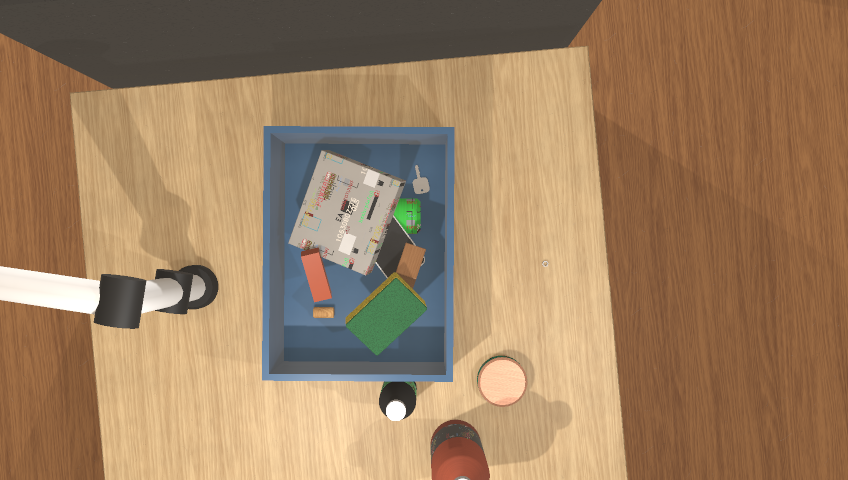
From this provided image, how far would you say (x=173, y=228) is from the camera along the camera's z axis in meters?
1.736

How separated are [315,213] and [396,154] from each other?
0.210 m

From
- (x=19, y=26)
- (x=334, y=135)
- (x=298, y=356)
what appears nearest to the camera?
(x=19, y=26)

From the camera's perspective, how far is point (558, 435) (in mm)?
1736

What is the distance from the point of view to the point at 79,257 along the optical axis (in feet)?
8.152

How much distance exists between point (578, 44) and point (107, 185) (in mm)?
1262

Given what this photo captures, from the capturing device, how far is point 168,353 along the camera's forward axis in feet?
5.695

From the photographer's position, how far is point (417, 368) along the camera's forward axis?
1644 mm

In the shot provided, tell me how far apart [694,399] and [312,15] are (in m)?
1.462

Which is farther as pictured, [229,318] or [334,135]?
[229,318]

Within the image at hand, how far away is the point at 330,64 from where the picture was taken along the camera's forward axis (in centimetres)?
197.9

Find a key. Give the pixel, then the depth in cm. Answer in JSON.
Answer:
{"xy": [420, 183], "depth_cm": 173.1}

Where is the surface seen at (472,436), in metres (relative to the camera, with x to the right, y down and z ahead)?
(0.079, 0.319, 1.619)

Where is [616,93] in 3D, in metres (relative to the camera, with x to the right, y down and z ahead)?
(0.480, -0.365, 2.486)

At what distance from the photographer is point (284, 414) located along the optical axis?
1.736 m

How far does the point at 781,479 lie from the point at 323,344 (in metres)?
1.368

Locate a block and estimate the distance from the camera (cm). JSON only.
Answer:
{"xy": [410, 263], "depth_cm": 160.5}

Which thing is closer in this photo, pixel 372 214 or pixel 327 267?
pixel 372 214

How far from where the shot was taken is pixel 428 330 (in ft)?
5.686
